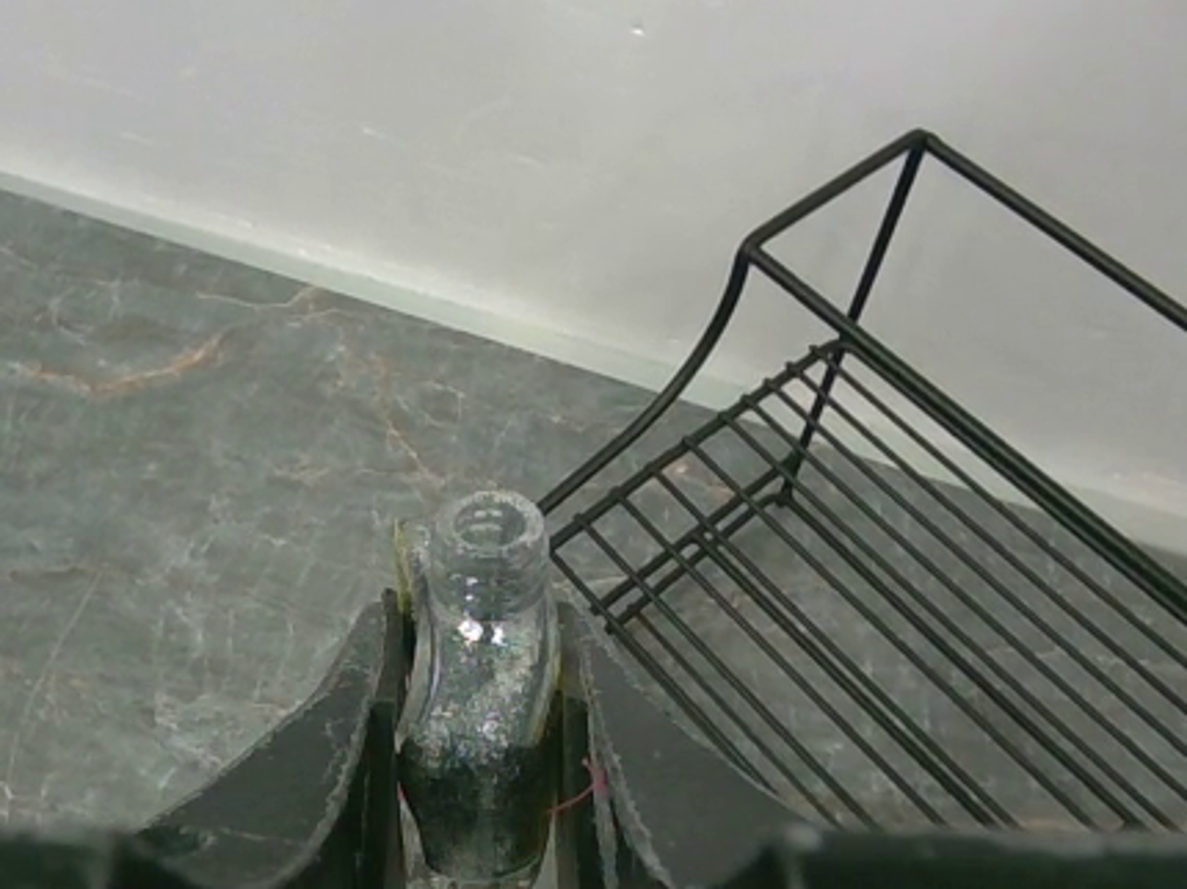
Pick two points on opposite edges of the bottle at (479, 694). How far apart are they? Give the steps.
Actual span ≈ 1.6 cm
Edge pixels: (409, 694), (556, 694)
Span in pixels = 556 - 409 = 147 px
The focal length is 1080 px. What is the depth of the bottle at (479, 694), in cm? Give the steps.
Distance from the camera = focal length × actual span / span in pixels = 1080 × 1.6 / 147 = 11.8 cm
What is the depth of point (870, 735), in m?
0.497
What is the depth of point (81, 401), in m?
0.610
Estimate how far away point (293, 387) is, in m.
0.611
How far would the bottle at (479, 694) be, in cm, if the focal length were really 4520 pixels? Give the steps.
Distance from the camera = focal length × actual span / span in pixels = 4520 × 1.6 / 147 = 49.2 cm
